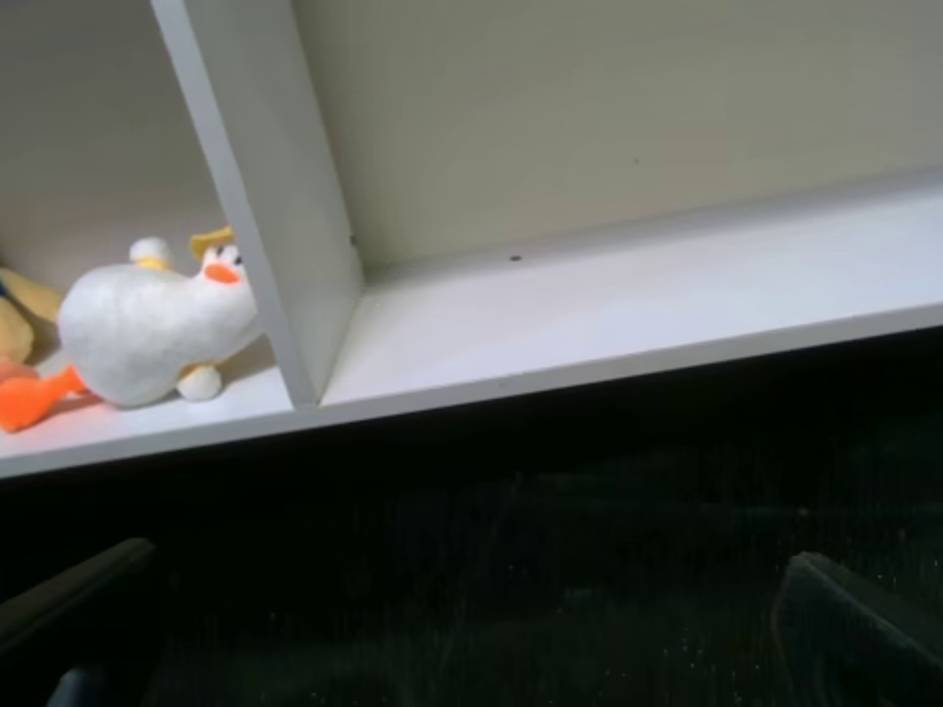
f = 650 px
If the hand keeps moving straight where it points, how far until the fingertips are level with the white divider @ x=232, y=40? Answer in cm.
24.0 centimeters

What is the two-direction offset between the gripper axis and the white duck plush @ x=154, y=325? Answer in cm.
left: 16.3 centimeters and down: 6.2 centimeters

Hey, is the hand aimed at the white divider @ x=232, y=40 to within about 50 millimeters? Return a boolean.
false

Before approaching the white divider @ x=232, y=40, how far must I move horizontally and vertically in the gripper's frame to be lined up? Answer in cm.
left: 11.0 centimeters and up: 6.4 centimeters

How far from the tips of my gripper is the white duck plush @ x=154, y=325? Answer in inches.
10.9 inches

